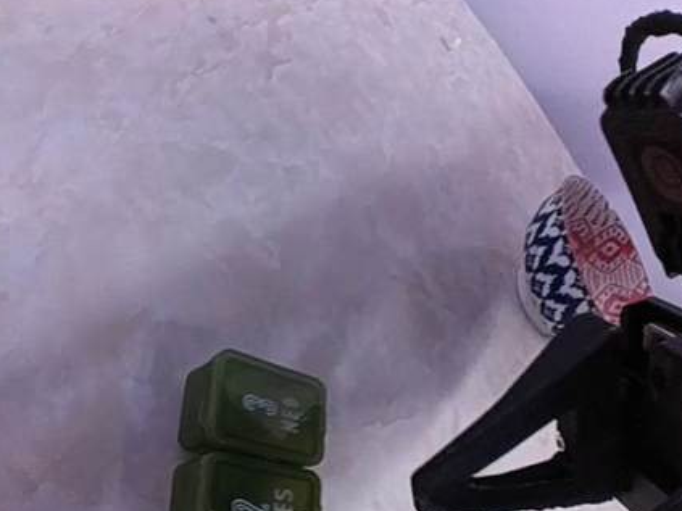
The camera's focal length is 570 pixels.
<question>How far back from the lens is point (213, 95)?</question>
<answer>9.3 inches.</answer>
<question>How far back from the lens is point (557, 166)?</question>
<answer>18.4 inches.</answer>
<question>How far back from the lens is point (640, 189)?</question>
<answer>4.8 inches.</answer>
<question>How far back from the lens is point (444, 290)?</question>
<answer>11.1 inches.</answer>
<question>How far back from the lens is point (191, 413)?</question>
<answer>6.1 inches.</answer>
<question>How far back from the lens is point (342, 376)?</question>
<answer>8.5 inches.</answer>
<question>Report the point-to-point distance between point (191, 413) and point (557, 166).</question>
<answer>16.0 inches.</answer>
